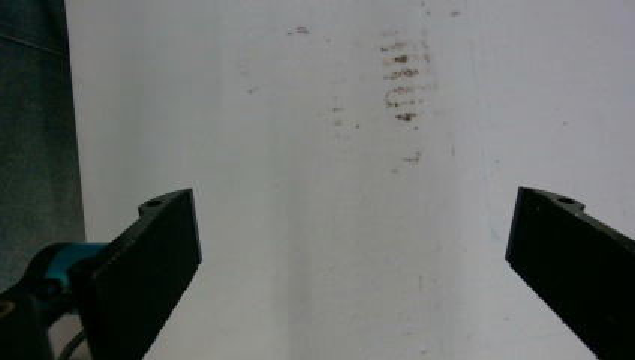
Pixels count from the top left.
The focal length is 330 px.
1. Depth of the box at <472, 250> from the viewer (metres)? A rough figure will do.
I can't tell, because I don't see any box.
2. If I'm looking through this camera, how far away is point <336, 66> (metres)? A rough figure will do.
0.25 m
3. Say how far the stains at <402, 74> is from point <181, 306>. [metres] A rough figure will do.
0.24 m
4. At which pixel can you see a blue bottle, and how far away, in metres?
No blue bottle in view, so I can't say.
